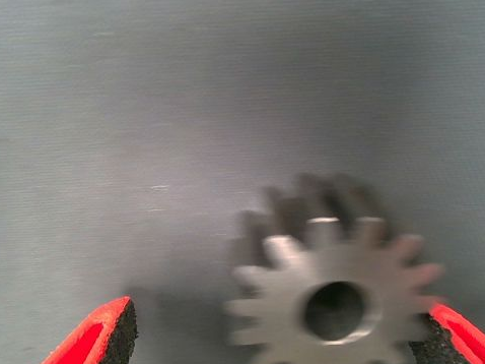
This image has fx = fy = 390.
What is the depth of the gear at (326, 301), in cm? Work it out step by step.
Physical size ≈ 4.1 cm
Edges: (231, 300), (433, 304)
Size in the image = √((433 - 231)² + (304 - 300)²) = 202 px
Distance from the camera = focal length · physical size / size in the image = 390 · 4.1 / 202 = 7.9 cm
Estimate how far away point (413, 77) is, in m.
0.08
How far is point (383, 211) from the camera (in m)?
0.10
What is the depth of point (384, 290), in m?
0.08
